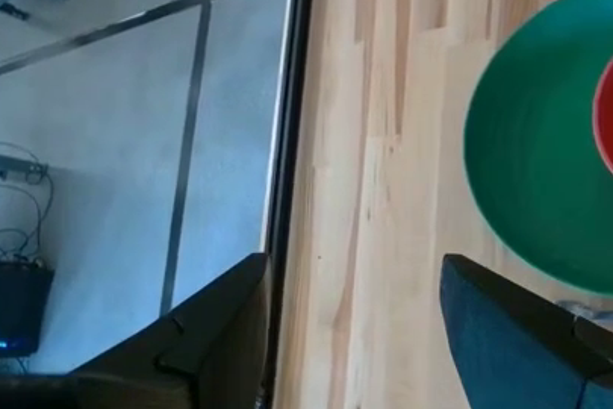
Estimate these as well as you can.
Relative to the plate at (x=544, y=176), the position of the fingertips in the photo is lower.
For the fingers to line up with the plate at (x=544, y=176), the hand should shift 17.9 cm to the right.
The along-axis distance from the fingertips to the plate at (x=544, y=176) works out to 30.0 cm.
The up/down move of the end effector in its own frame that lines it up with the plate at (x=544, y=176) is 7.3 cm down.
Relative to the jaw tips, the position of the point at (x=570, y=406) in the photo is lower.
